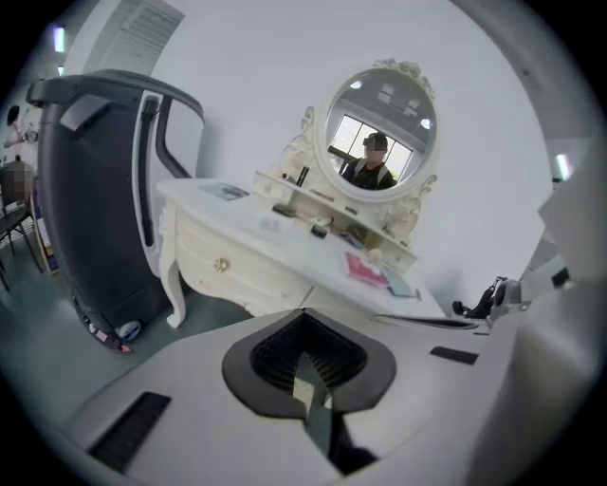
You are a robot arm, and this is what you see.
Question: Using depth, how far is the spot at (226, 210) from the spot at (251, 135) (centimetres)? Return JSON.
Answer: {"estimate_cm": 51.1}

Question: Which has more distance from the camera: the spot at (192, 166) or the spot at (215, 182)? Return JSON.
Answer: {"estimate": "spot at (192, 166)"}

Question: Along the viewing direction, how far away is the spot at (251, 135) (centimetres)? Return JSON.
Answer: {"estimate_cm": 57.4}

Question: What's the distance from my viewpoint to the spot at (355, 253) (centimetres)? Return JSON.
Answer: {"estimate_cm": 43.4}

